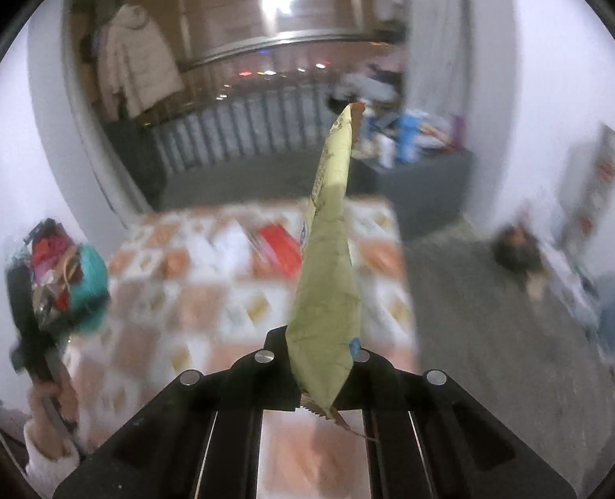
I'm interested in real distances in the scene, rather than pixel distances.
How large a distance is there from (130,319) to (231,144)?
215.1 cm

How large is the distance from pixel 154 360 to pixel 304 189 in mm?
1381

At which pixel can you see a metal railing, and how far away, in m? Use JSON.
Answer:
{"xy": [245, 135], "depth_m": 2.059}

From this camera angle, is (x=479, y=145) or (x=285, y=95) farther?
(x=285, y=95)

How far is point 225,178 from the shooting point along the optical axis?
6.153 ft

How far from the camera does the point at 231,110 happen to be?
74.01 inches

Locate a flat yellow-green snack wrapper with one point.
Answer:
[328, 282]

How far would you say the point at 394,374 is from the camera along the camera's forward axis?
0.073 metres

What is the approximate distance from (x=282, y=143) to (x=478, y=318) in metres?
2.062

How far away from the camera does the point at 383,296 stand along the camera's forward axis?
1.067ft

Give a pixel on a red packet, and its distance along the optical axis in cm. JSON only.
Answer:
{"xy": [278, 248], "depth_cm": 42.7}

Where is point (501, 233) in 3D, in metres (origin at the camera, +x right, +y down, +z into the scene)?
(0.917, -0.075, 0.892)

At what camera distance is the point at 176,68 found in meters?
1.170

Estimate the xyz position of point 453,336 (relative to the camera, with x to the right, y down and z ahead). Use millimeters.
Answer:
(479, 287, 667)

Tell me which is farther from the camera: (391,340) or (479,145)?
(479,145)

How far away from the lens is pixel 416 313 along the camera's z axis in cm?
76.1

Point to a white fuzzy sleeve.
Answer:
(51, 468)

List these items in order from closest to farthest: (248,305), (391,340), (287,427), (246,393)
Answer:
1. (246,393)
2. (287,427)
3. (391,340)
4. (248,305)

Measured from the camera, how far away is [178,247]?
460 millimetres

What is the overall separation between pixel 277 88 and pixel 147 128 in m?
1.403

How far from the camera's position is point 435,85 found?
2.716 ft
